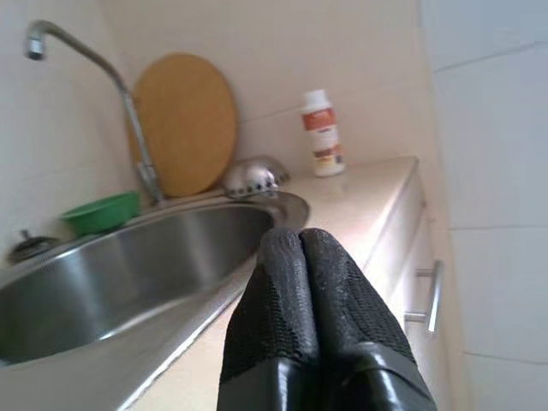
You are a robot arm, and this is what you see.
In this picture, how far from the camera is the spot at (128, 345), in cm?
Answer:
around 22.7 cm
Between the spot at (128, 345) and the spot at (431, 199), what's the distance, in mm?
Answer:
around 507 mm
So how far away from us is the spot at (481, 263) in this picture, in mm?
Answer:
around 570 mm
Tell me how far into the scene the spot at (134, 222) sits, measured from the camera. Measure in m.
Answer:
around 0.616 m
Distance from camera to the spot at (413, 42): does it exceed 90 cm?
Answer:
no
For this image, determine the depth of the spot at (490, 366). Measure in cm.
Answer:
around 61.5 cm
